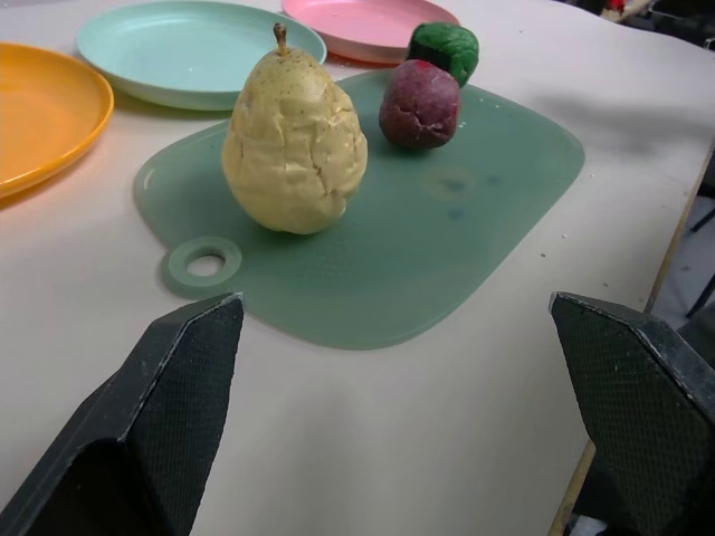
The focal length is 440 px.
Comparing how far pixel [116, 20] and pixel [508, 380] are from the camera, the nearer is pixel [508, 380].
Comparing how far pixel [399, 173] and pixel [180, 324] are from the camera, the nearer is pixel [180, 324].
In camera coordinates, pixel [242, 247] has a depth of 0.224 meters.
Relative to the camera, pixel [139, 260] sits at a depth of 0.210 meters.
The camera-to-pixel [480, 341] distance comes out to 0.201 meters.
